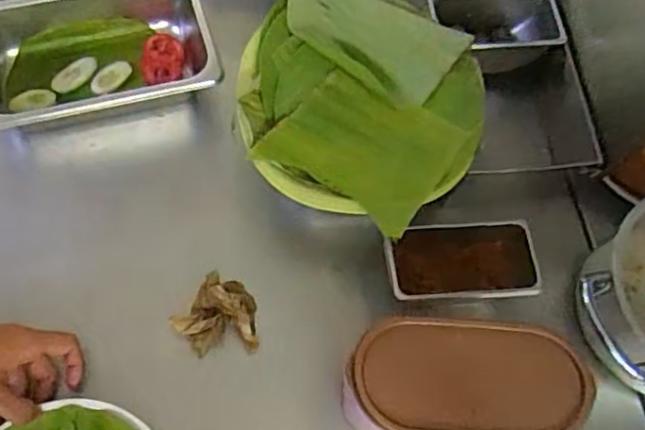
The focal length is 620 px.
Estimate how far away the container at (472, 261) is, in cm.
60.1
